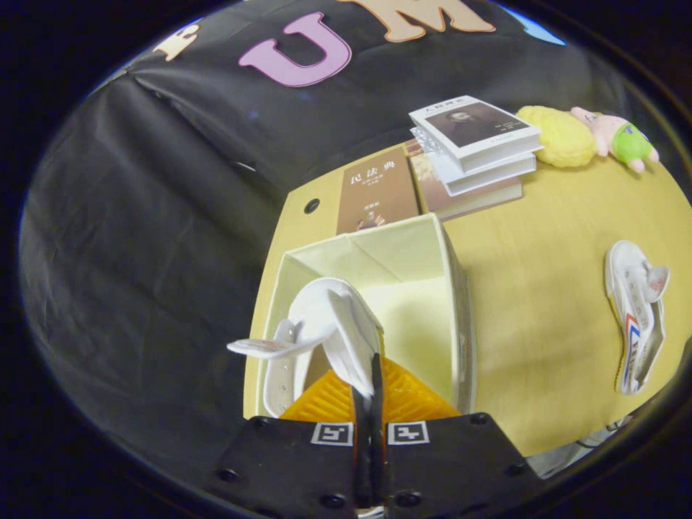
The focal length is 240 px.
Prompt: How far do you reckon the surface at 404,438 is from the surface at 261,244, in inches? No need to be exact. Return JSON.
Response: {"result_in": 36}

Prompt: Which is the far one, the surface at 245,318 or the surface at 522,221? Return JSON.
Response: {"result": "surface at 245,318"}

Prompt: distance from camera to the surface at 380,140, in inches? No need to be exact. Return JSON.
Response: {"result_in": 28}

